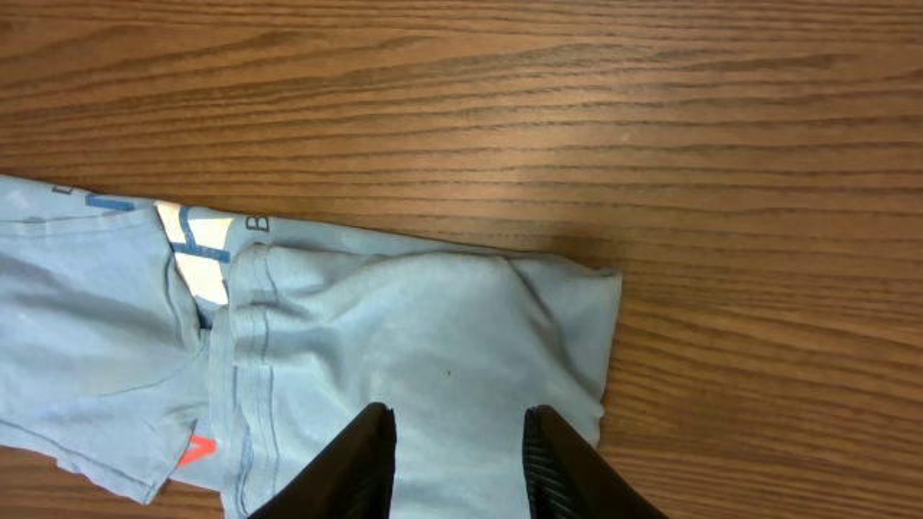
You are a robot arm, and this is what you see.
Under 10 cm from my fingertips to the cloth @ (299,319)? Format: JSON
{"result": false}
